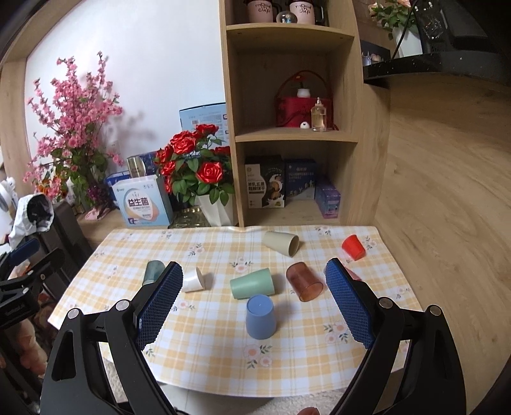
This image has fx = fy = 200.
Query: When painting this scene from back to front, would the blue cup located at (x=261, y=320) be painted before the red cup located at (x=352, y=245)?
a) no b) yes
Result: a
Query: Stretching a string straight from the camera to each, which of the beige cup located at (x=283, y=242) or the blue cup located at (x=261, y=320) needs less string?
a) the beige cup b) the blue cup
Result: b
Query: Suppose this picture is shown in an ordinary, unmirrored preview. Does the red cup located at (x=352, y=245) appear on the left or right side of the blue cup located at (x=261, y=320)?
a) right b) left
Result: a
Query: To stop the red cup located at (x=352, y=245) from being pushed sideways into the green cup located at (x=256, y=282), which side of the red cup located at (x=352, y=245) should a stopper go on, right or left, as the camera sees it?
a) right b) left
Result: b
